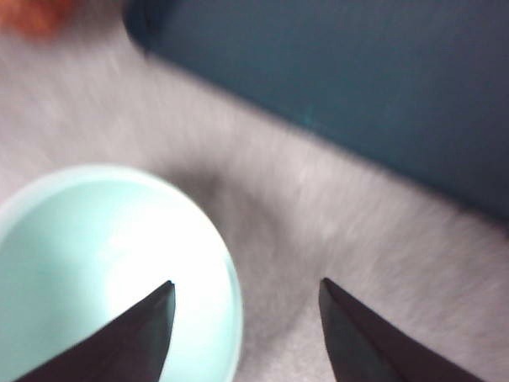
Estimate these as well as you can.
Question: how much further forward from the gripper tips to the teal bowl at (91, 237)
(Unit: m)
Answer: 0.068 meters

Question: Gripper aimed at the teal bowl at (91, 237), within 0.03 meters?
Answer: no

